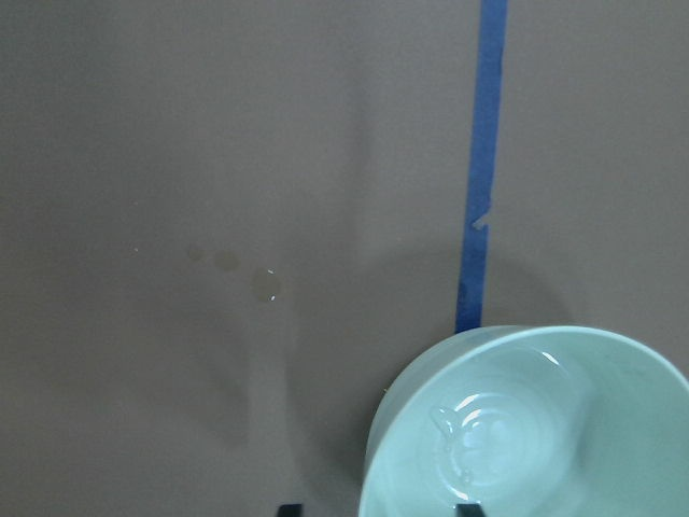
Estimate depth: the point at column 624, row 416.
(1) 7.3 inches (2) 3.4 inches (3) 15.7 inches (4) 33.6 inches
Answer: 1
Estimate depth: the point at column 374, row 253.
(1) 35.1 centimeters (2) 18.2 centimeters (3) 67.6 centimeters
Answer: 2
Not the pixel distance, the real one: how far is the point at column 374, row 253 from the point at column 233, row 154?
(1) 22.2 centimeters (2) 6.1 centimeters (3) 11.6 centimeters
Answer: 2
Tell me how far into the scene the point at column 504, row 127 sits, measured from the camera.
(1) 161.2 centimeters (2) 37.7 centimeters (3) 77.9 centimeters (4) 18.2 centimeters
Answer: 4
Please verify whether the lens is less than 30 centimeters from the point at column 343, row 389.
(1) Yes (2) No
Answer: 1
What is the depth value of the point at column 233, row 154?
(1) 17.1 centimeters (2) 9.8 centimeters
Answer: 1
